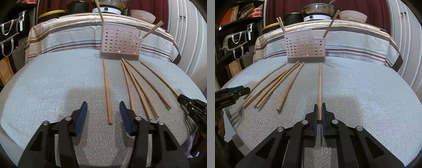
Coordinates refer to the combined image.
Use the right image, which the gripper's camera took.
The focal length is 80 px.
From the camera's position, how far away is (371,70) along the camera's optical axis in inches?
10.16

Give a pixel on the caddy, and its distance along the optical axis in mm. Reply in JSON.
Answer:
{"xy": [305, 46], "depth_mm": 292}

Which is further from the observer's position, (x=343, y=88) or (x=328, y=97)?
(x=343, y=88)

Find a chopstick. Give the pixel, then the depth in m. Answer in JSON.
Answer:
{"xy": [320, 82], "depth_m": 0.192}

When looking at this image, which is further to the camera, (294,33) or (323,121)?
(294,33)

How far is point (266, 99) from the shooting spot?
0.148m

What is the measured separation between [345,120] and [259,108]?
169 millimetres

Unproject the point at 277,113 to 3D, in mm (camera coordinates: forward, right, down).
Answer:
(122, -76, 48)

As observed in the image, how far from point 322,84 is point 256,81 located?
0.760 feet

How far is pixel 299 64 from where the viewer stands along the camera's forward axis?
30.6 cm

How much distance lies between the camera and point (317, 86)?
0.182 m

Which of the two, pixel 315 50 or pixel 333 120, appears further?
pixel 315 50

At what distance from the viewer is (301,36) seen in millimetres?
268

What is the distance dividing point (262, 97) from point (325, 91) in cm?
14.8

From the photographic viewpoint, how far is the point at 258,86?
0.189 m

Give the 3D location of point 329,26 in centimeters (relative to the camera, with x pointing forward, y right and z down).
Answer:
(21.9, 3.8, -21.8)

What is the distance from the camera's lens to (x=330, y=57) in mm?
373

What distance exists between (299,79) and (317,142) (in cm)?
16.4

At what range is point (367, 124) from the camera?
3.88 inches
